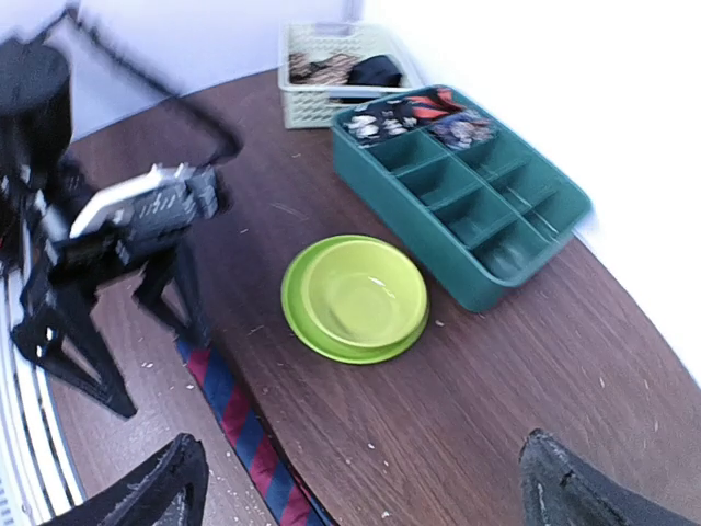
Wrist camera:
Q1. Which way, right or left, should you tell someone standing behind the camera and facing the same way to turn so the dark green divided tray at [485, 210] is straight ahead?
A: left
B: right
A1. B

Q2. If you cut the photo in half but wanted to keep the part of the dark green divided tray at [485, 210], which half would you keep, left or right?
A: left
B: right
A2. B

